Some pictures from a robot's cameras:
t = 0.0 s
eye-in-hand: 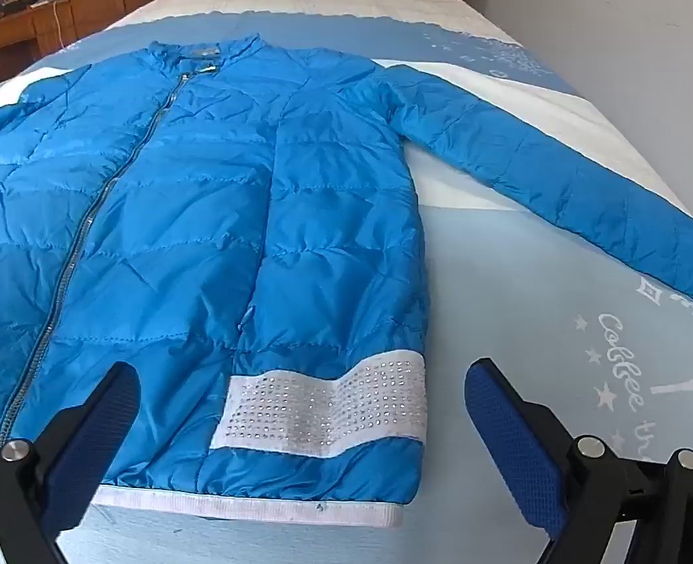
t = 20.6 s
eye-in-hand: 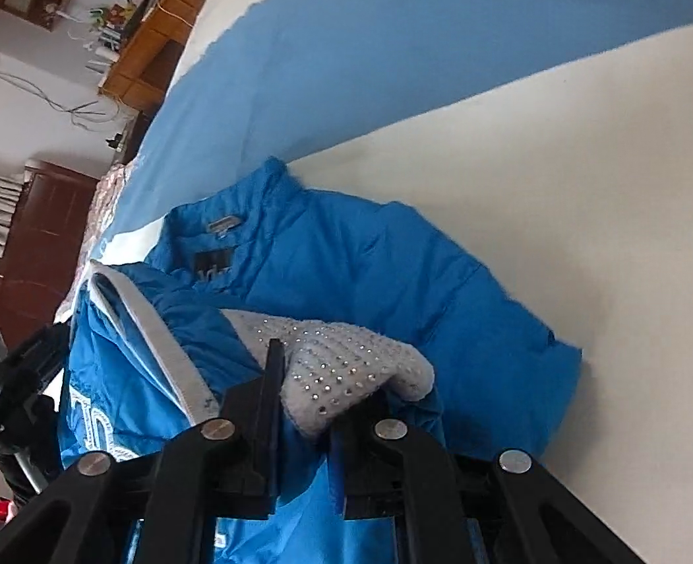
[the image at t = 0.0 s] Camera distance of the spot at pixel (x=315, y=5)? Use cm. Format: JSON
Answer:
{"value_cm": 76.7}
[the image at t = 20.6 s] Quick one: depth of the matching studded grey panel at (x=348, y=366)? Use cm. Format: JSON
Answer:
{"value_cm": 10.2}
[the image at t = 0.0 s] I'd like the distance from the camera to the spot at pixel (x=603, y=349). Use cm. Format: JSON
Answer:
{"value_cm": 23.2}
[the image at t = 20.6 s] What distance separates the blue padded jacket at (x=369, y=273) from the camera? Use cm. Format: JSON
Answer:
{"value_cm": 19.5}
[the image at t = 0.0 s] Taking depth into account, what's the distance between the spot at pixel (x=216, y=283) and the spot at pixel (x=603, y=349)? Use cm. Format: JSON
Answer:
{"value_cm": 24.6}
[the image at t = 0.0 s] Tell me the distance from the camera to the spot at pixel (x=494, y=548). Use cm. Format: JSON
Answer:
{"value_cm": 15.5}
